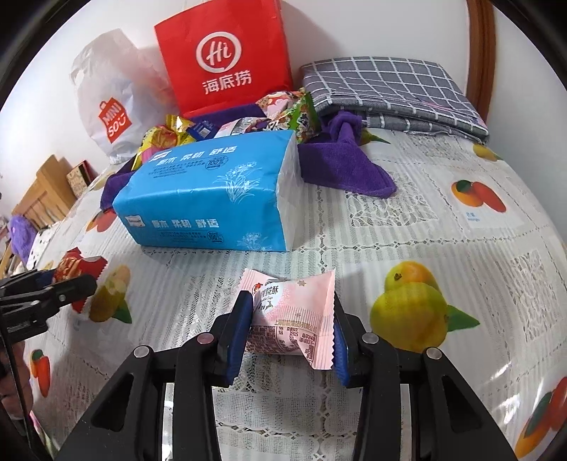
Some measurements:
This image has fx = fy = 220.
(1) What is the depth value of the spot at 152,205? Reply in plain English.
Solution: Somewhere near 13.9 cm.
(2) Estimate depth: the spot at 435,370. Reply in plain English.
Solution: Depth: 5.3 cm.
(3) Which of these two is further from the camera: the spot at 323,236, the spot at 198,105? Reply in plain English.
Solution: The farther one is the spot at 198,105.
